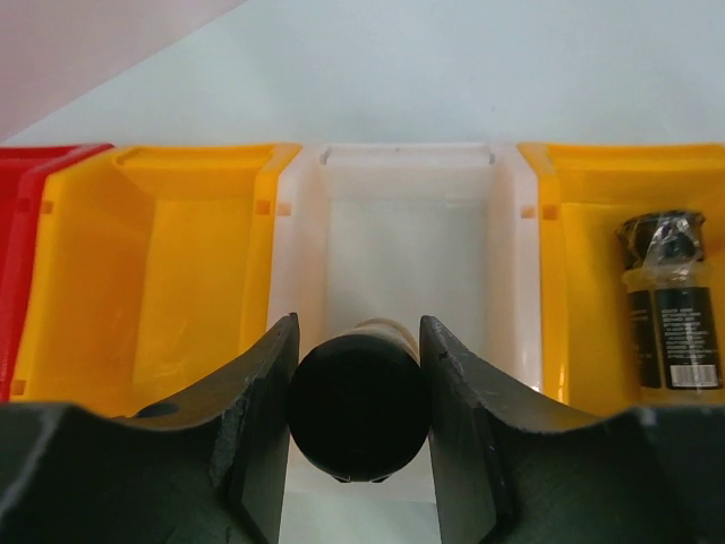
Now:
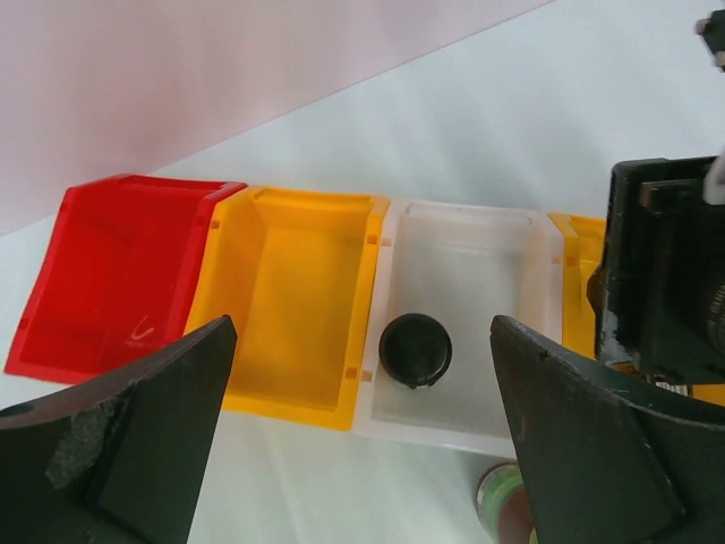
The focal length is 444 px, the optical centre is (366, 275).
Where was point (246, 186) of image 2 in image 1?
[109, 148]
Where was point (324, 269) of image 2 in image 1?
[232, 248]
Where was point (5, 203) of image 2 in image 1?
out of view
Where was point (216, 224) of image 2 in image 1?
[49, 208]
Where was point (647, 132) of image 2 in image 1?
[645, 22]
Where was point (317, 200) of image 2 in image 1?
[204, 158]
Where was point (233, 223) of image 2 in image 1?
[80, 203]
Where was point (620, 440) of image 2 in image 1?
on the gripper
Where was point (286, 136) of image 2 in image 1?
[172, 77]
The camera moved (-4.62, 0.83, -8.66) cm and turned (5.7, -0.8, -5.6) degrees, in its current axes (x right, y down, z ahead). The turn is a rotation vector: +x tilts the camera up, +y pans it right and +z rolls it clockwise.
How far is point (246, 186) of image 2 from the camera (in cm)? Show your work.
Match in image 1: (109, 148)
Lens distortion: small
Without the rotation = (109, 148) rotated by (-5.7, 0.8, 5.6) degrees = (135, 172)
Parallax in x = 135 - 246 = -111 px
Pixels from centre = 135 - 366 = -231 px
Depth = (focal length × move right - pixels from centre × move ahead) / parallax = (444 × (-4.62) - (-231) × (-8.66)) / (-111) = (-2051.28 - 2000.46) / (-111) = -4051.74 / (-111) = 36.5 cm
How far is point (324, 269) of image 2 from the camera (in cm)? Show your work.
Match in image 1: (232, 248)
Lens distortion: small
Without the rotation = (232, 248) rotated by (-5.7, 0.8, 5.6) degrees = (240, 280)
Parallax in x = 240 - 324 = -84 px
Pixels from centre = 240 - 366 = -126 px
Depth = (focal length × move right - pixels from centre × move ahead) / parallax = (444 × (-4.62) - (-126) × (-8.66)) / (-84) = (-2051.28 - 1091.16) / (-84) = -3142.44 / (-84) = 37.4 cm
